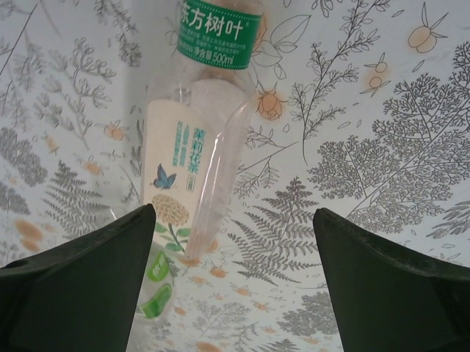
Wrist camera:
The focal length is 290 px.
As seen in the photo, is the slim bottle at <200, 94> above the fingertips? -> Yes.
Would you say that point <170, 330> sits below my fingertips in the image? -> Yes.
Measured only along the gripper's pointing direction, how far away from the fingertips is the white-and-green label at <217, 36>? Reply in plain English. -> The approach depth from the fingertips to the white-and-green label at <217, 36> is about 0.057 m.
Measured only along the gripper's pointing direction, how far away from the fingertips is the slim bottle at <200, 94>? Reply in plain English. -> The approach depth from the fingertips to the slim bottle at <200, 94> is about 0.046 m.
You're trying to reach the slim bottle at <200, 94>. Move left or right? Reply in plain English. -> The side of the gripper that the slim bottle at <200, 94> is on is the left.
